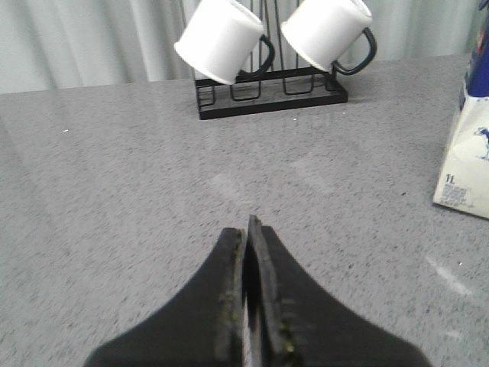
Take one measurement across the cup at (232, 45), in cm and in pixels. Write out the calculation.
Actual size ≈ 12.4 cm
Endpoints: (190, 19), (267, 67)
Size in the image = √((267 − 190)² + (67 − 19)²) = 91 px
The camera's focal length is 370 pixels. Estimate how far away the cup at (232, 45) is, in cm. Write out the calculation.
Distance from the camera = focal length × actual size / size in the image = 370 × 12.4 / 91 = 50.4 cm
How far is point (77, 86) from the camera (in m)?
0.711
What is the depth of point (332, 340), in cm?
6.1
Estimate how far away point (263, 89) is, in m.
0.633
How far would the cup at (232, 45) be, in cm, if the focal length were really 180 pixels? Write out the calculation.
Distance from the camera = focal length × actual size / size in the image = 180 × 12.4 / 91 = 24.5 cm
